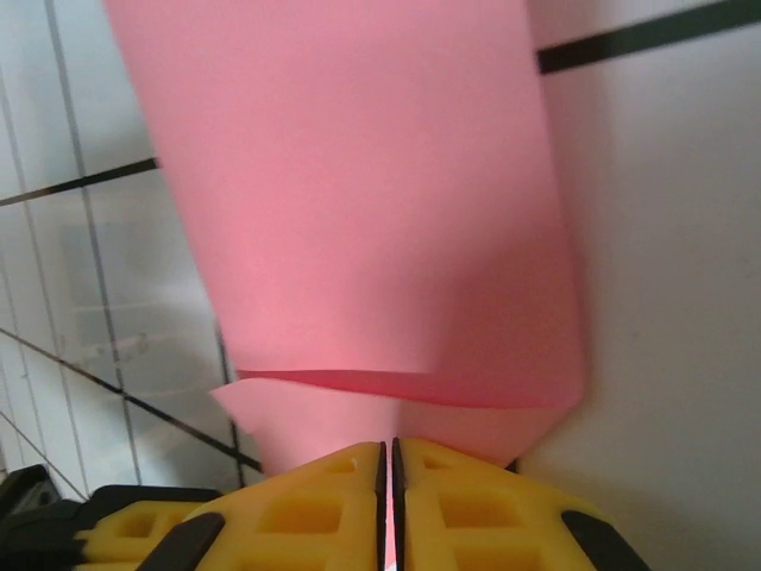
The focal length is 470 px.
wrist-cam end effector alignment to the paper at (381, 214) ... left by 0 cm, up by 4 cm
the paper at (381, 214) approach depth from fingertips ... 2 cm
